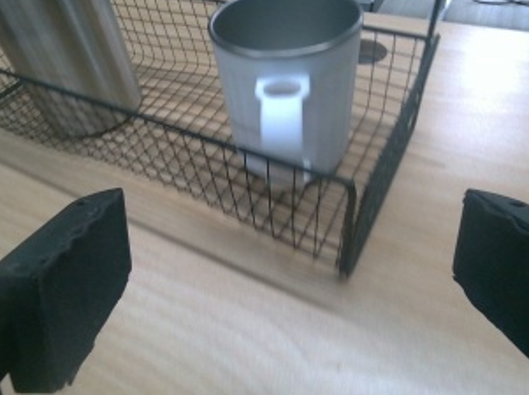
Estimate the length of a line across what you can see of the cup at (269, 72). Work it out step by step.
Real size: about 7.8 cm
Opposite edges: (218, 66), (354, 83)
Size in the image = sqrt((354 - 218)^2 + (83 - 66)^2) = 137 px
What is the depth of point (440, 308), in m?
0.201
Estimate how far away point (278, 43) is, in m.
0.267
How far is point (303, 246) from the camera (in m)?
0.233
